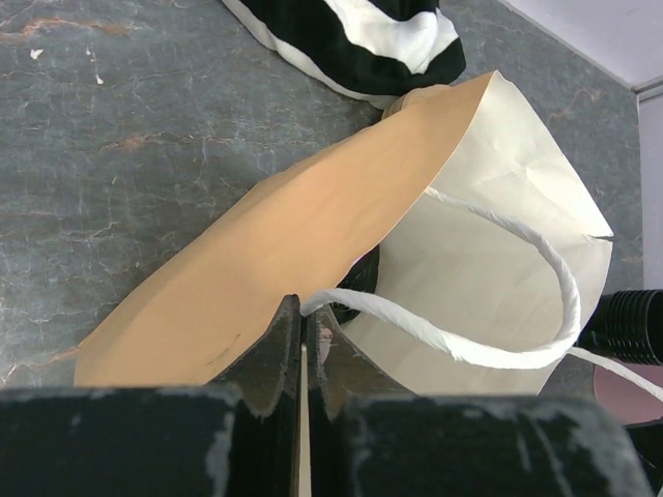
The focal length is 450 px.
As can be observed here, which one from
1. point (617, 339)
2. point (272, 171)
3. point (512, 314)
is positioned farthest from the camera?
point (617, 339)

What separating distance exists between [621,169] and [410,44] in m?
0.54

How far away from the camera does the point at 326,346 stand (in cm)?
10.0

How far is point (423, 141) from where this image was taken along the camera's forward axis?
0.679ft

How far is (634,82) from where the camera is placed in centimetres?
84.8

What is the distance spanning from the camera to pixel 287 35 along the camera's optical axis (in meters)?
0.42

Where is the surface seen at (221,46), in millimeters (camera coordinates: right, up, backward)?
(-106, 195, -425)

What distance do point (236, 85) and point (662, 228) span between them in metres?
0.79

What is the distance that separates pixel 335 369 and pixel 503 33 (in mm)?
711

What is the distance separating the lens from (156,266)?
0.37 metres

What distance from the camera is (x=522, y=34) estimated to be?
68.6cm

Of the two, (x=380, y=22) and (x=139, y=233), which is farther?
(x=380, y=22)

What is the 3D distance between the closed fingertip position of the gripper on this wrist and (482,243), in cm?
14.3

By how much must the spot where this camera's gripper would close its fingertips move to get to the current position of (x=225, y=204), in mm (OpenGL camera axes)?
(-89, 60, -260)

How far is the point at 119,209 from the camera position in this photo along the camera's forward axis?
1.181 feet

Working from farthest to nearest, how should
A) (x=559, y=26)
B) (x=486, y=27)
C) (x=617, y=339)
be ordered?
(x=559, y=26) → (x=486, y=27) → (x=617, y=339)

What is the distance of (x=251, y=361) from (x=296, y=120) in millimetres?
400

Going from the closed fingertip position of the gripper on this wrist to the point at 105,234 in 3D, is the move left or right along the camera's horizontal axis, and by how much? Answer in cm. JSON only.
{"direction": "left", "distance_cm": 17.4}

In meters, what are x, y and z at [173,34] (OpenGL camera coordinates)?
(-0.145, 0.196, -0.401)

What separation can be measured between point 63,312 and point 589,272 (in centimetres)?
35.1

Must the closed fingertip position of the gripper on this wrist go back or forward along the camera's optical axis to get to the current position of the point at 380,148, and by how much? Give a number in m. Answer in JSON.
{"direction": "forward", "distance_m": 0.066}

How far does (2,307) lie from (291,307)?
291 millimetres

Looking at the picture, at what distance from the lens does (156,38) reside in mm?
392

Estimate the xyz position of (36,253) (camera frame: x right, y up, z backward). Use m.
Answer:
(-0.223, -0.003, -0.326)

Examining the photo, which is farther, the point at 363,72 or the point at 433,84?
the point at 433,84

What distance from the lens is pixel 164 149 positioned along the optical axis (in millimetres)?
385
